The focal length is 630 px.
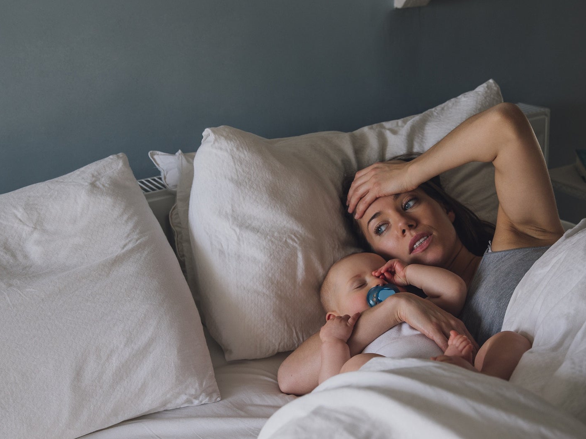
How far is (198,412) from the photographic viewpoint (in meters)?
1.11

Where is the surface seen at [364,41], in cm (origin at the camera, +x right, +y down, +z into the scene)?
(21, -52, 182)

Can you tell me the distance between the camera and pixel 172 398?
3.61 feet

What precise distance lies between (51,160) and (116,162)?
0.84ft

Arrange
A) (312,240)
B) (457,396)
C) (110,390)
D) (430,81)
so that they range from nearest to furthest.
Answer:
(457,396) < (110,390) < (312,240) < (430,81)

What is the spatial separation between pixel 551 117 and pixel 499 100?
2.50 ft

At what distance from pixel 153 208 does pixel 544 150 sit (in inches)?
48.5

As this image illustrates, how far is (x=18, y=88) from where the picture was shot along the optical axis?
4.58ft

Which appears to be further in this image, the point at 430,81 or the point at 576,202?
the point at 576,202

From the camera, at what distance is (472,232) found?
142 cm

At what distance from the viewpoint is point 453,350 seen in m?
0.99

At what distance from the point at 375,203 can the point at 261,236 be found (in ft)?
0.88

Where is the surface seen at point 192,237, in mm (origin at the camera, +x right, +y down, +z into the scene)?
(-209, 37, 1309)

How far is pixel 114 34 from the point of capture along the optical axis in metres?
1.47

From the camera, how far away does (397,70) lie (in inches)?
74.7

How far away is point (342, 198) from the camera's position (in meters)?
1.44

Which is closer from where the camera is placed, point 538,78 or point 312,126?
point 312,126

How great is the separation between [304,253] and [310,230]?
0.18 feet

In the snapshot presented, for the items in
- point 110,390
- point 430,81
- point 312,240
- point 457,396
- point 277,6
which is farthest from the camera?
point 430,81

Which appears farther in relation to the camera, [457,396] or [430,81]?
[430,81]

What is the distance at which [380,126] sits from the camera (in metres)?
1.60

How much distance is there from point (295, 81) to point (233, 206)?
59 cm

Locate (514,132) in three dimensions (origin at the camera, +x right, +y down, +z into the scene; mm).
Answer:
(443, -174, 1242)
